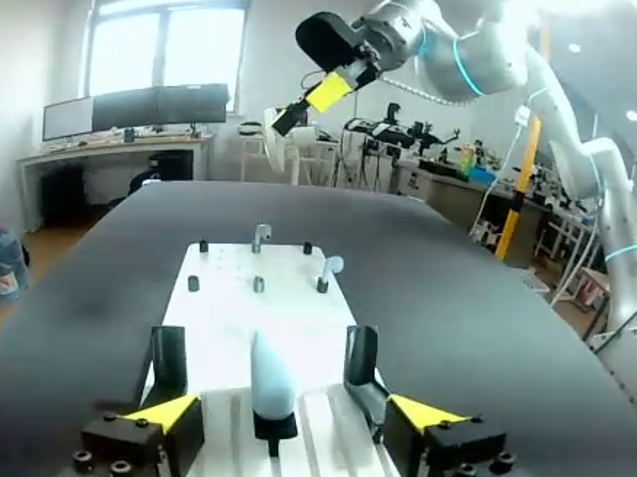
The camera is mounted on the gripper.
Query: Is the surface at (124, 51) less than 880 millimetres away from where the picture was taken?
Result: no
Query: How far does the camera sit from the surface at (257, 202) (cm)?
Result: 55.3 centimetres
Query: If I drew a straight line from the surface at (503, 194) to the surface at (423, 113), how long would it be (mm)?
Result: 1422 millimetres
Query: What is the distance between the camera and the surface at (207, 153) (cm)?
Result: 222.7 centimetres
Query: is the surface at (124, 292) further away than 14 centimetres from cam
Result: yes
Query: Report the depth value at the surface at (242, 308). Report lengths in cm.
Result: 24.4 centimetres
